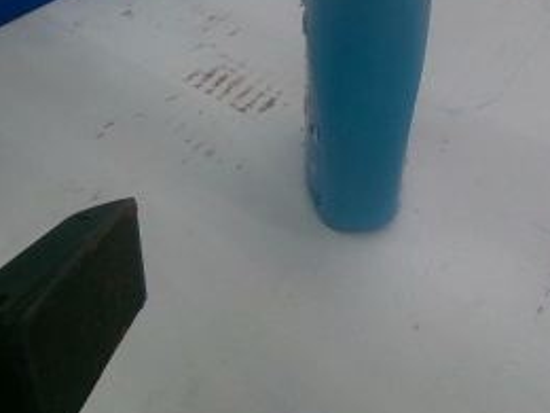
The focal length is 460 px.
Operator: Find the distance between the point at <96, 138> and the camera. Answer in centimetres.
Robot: Estimated at 33.3 centimetres.
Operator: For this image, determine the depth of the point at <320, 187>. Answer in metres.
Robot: The camera is 0.251 metres from the point at <320, 187>.
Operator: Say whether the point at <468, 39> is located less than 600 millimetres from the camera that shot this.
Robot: Yes
